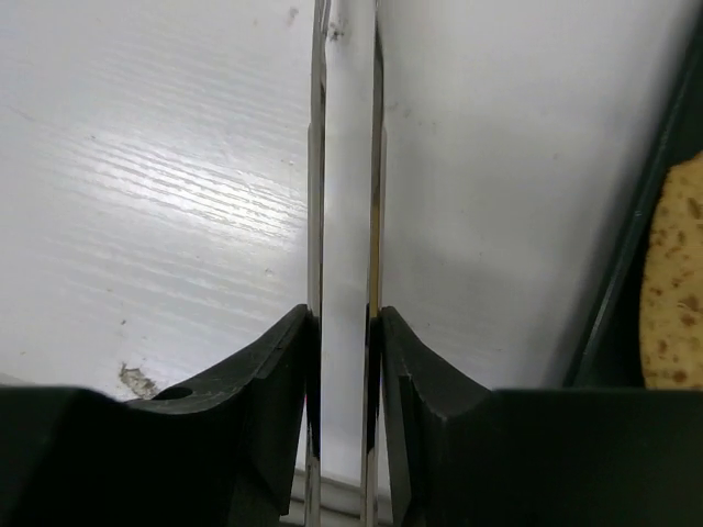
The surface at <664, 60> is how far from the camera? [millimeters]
That's 169 millimeters.
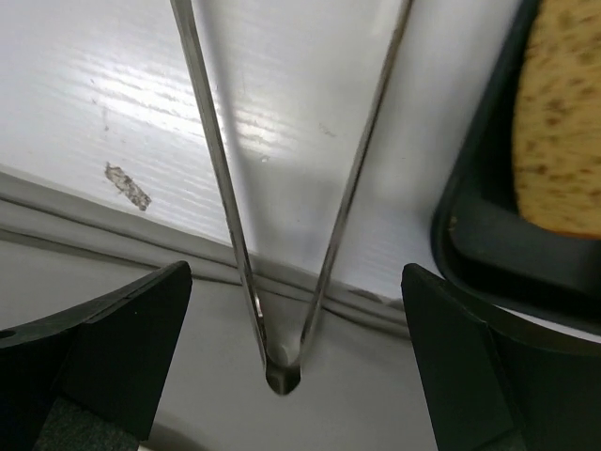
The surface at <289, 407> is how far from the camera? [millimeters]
That's 229 millimeters.
